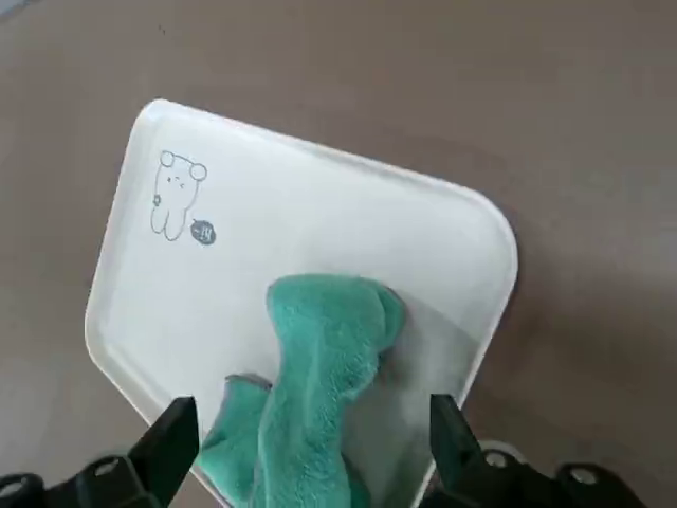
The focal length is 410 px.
In the wrist camera frame, the gripper points at the soft teal-green cloth near x=334, y=322 by going up.
The forward offset of the soft teal-green cloth near x=334, y=322 from the gripper's fingertips along the gripper's pointing direction is 1 in.
